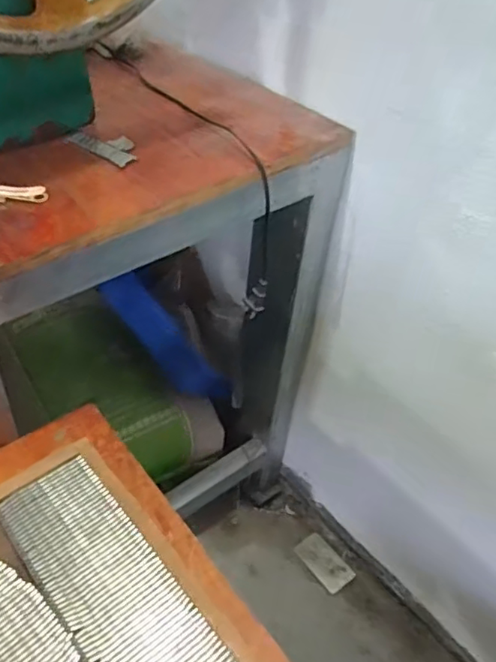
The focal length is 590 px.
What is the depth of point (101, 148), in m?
0.647
